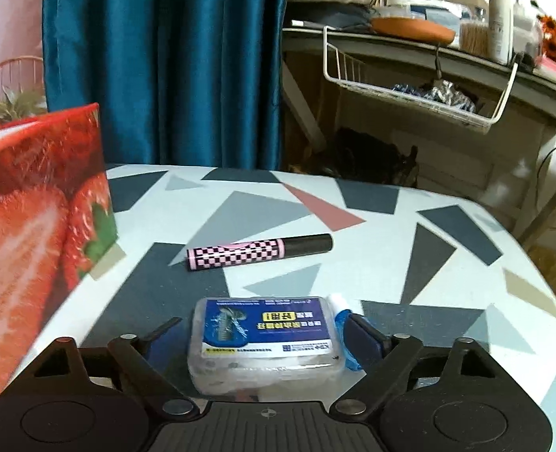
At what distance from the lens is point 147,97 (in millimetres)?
435

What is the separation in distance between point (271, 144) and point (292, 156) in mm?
297

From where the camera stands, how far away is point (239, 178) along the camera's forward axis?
41.3 centimetres

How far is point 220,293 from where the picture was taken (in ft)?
0.68

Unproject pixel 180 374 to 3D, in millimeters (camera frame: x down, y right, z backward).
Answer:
(82, -54, -144)

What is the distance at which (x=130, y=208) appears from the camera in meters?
0.32

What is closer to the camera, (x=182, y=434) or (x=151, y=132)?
(x=182, y=434)

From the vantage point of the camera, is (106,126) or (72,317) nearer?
(72,317)

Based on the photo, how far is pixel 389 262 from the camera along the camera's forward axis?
0.26m

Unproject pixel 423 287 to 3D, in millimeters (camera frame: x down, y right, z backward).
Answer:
(51, 128, -231)

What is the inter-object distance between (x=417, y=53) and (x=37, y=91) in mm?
1093

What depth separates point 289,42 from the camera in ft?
1.81

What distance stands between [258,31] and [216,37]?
11.9 centimetres

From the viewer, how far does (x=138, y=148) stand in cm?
47.2

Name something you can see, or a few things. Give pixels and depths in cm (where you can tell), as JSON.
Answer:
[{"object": "blue label", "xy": [266, 340], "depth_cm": 14.2}, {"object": "wire basket", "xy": [416, 82]}, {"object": "pink-and-black checkered tube", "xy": [259, 251], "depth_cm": 23.9}]

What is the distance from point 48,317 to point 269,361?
0.16 m

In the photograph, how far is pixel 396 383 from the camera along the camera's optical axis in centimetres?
6.3

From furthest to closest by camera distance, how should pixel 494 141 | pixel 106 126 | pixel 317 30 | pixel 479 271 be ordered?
pixel 494 141 > pixel 317 30 > pixel 106 126 > pixel 479 271
